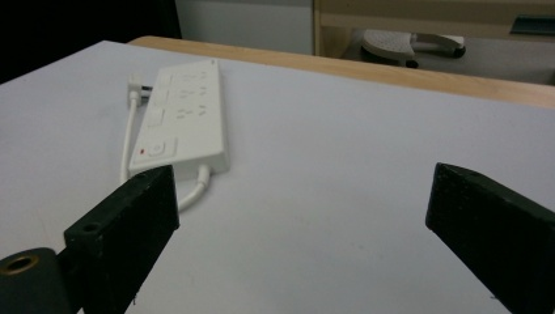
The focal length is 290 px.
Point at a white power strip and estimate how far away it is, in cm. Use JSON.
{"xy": [182, 139], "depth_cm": 27.2}
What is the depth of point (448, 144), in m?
0.269
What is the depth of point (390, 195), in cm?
23.0
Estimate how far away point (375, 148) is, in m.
0.274
